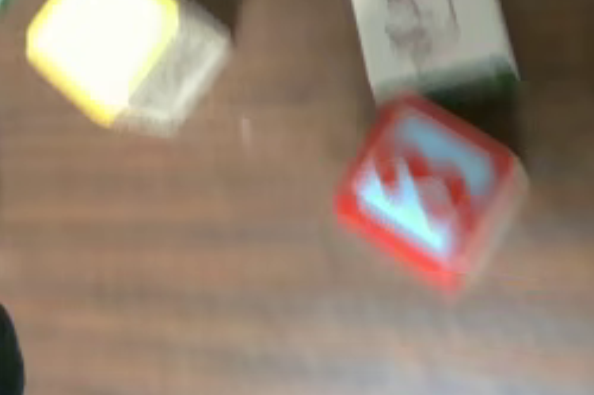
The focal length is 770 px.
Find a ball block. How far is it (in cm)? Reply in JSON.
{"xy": [433, 186], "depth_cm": 15.6}
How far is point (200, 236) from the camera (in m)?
0.198
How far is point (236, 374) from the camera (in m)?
0.191
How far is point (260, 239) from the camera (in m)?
0.195
